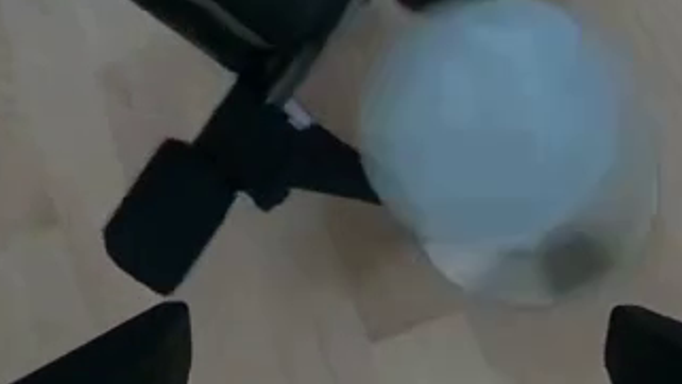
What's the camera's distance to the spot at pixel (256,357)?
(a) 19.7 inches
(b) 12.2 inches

b

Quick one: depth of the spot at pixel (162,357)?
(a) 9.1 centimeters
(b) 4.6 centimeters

a

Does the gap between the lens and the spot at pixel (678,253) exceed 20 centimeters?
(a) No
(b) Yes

b

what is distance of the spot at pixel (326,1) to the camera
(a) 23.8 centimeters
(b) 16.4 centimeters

b

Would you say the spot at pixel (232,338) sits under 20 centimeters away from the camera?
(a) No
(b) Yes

a

